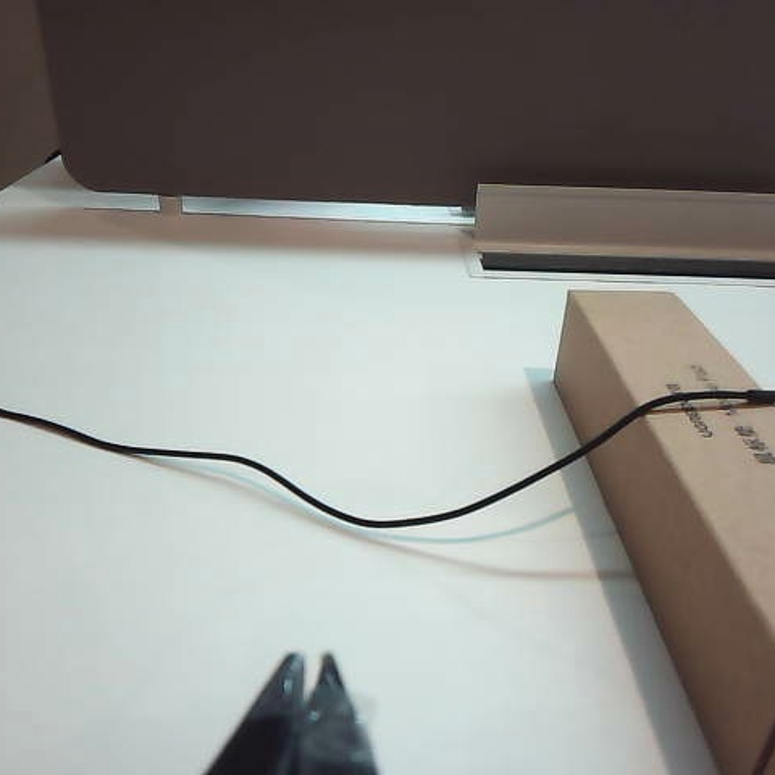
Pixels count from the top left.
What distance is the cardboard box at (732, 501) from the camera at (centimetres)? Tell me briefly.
Around 27.3 centimeters.
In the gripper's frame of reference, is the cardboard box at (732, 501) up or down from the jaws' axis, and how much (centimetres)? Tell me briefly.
Go 8.9 centimeters down.
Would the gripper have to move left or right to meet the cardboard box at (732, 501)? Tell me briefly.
The answer is right.
